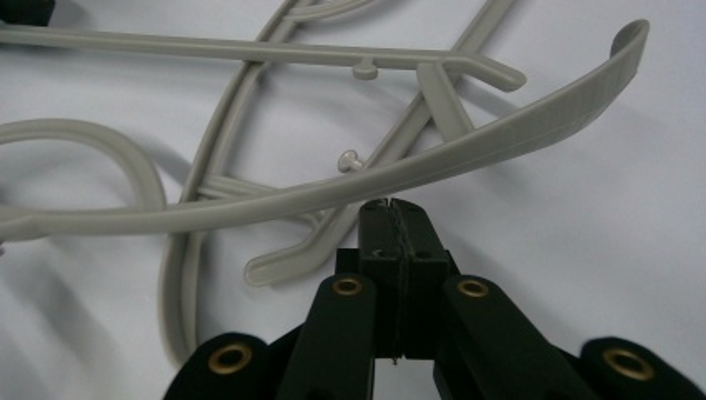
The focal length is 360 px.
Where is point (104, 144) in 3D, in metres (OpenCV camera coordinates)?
(-0.110, -0.025, 0.159)

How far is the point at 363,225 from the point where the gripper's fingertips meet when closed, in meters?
0.021

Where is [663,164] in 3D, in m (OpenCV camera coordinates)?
(0.127, -0.015, 0.147)

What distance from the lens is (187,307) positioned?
0.130 meters

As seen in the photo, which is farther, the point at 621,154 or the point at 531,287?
the point at 621,154

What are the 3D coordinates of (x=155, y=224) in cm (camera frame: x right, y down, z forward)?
(-6.6, 0.8, 12.0)

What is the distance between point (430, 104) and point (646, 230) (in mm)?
95

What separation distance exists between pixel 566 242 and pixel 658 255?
0.032 m

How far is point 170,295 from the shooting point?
12.8 cm

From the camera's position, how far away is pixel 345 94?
173mm

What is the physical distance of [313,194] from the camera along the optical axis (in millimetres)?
111

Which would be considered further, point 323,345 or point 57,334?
point 57,334

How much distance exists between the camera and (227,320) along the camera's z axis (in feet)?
0.435

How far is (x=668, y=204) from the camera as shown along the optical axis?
0.139 metres

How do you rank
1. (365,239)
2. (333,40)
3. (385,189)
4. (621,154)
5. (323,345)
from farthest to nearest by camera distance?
(333,40) → (621,154) → (385,189) → (365,239) → (323,345)

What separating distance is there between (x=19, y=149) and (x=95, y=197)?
54 millimetres

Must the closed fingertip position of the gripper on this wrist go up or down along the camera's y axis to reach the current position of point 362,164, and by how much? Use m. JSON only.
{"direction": "up", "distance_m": 0.022}

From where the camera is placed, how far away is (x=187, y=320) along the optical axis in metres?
0.128

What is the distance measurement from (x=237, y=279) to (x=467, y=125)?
101 mm

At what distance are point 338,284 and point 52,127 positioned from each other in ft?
0.560

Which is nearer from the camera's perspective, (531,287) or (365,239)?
(365,239)

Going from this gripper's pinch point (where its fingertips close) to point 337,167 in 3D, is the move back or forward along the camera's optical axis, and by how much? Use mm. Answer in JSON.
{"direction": "forward", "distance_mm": 44}

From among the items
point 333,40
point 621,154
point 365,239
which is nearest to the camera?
point 365,239

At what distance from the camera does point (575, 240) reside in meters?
0.136

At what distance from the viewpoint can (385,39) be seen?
187 mm

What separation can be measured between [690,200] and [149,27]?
0.272m

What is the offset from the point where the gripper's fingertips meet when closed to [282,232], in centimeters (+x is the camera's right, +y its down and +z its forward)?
(-3.7, 0.7, 3.3)
